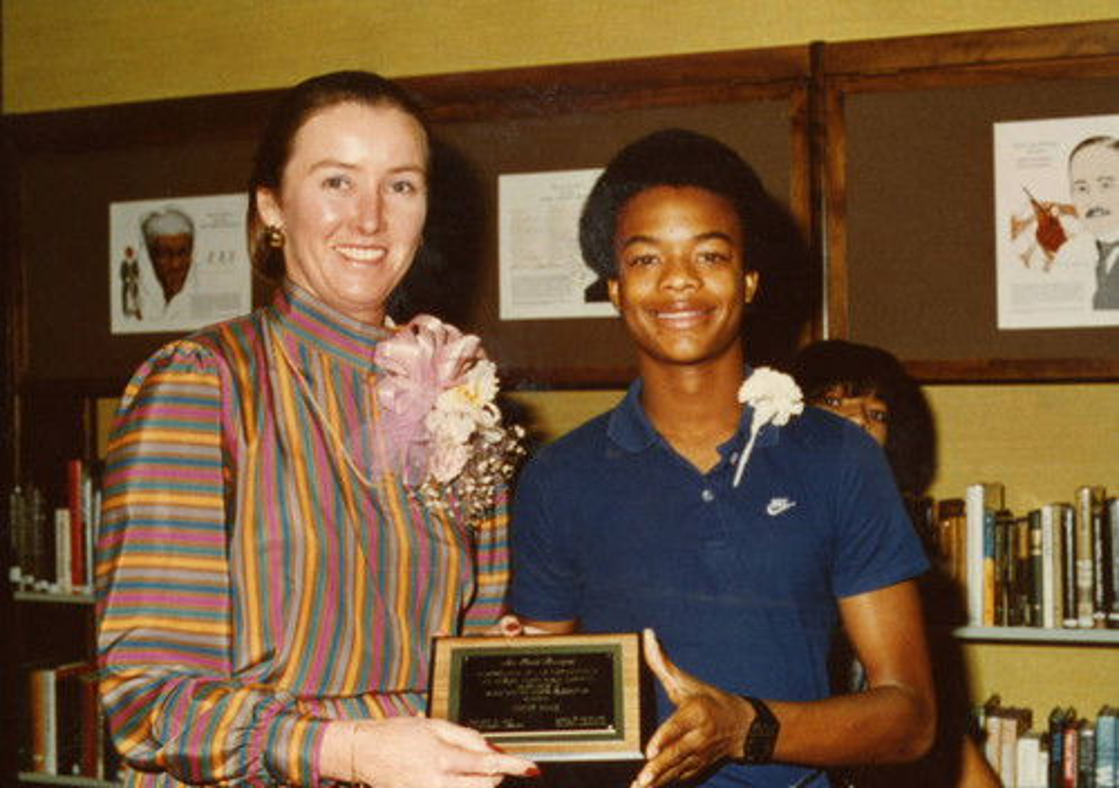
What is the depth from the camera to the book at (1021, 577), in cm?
261.7
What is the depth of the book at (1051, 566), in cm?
259.0
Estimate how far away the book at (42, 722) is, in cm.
330.3
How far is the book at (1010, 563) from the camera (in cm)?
262.5
